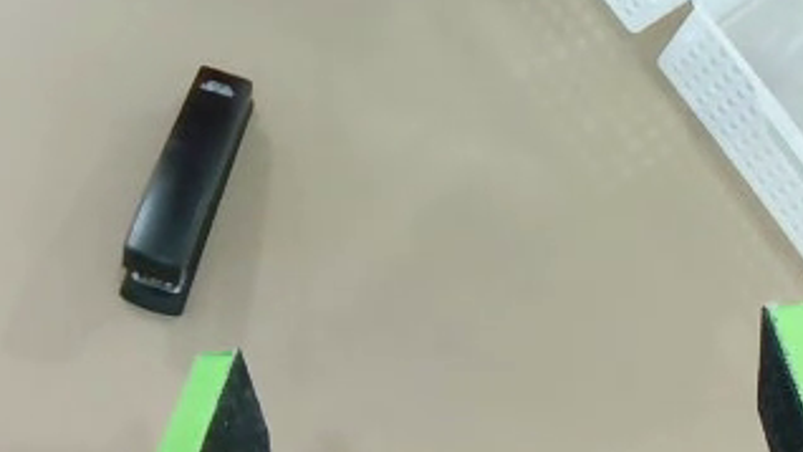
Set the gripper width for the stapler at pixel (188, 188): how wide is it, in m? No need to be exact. The stapler at pixel (188, 188): about 0.03m.
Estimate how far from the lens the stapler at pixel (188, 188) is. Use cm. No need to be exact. Close to 40cm.
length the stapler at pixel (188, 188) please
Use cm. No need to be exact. It's 12cm long.
